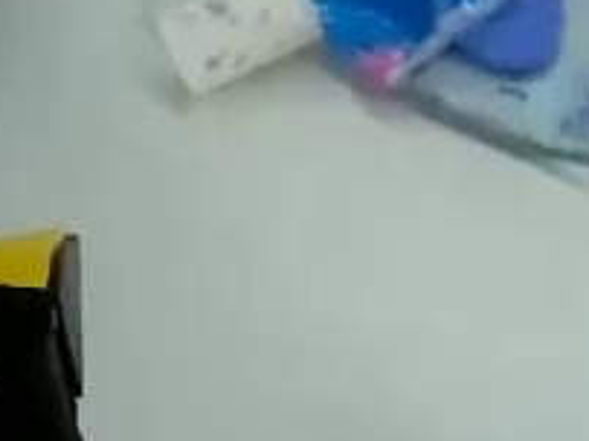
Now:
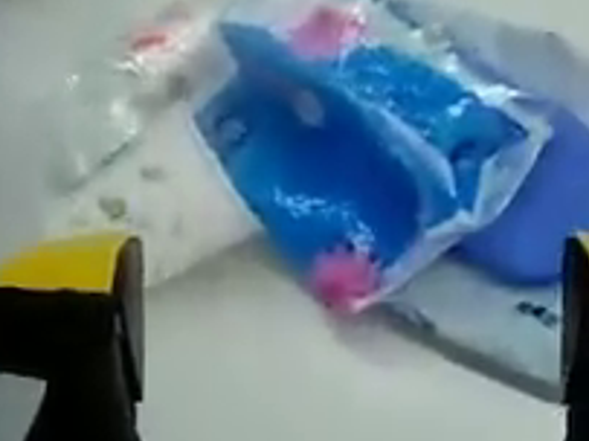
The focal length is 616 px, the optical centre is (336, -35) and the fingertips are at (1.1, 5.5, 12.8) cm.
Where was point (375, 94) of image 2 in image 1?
out of view
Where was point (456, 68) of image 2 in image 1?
out of view
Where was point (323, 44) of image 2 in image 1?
out of view
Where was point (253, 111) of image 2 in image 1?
out of view
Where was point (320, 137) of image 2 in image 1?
out of view
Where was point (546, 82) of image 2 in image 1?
out of view
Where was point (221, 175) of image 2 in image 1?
out of view
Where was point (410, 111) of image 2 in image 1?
out of view
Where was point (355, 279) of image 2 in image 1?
[388, 62]
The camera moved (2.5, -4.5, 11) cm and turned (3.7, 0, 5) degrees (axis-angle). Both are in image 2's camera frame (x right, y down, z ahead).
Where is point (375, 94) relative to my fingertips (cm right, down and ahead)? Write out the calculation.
Same point in image 1: out of view, so can't triangulate
Depth by eye ≈ 23.2 cm
Right of the camera = (x − centre x) × depth / focal length = (375 − 336) × 23.2 / 616 = 1.5 cm
Down from the camera = (y − centre y) × depth / focal length = (94 − (-35)) × 23.2 / 616 = 4.9 cm
Offset = (right, down, depth) − fingertips = (1.5, 4.9, 23.2) − (1.1, 5.5, 12.8) = (0.4, -0.6, 10.4) cm
Between the fingers? no
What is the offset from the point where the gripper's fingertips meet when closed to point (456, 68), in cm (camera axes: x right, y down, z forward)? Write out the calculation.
Same point in image 1: out of view, so can't triangulate
Depth by eye ≈ 24.2 cm
Right of the camera = (x − centre x) × depth / focal length = (456 − 336) × 24.2 / 616 = 4.7 cm
Down from the camera = (y − centre y) × depth / focal length = (68 − (-35)) × 24.2 / 616 = 4.0 cm
Offset = (right, down, depth) − fingertips = (4.7, 4.0, 24.2) − (1.1, 5.5, 12.8) = (3.6, -1.5, 11.4) cm
Between the fingers? no
